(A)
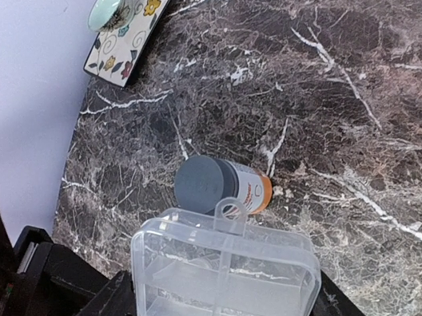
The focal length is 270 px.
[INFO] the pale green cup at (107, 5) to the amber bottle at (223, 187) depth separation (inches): 11
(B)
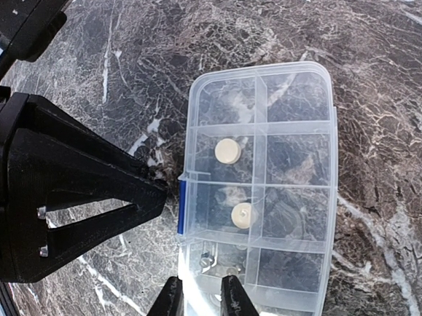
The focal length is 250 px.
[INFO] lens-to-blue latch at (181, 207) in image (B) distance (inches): 4
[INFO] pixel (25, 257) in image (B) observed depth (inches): 3
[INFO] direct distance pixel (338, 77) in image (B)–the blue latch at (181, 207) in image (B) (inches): 4
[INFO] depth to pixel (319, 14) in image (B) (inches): 4
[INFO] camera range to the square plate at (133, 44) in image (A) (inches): 19
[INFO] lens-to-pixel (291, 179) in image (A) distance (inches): 11
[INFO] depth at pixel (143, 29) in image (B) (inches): 7
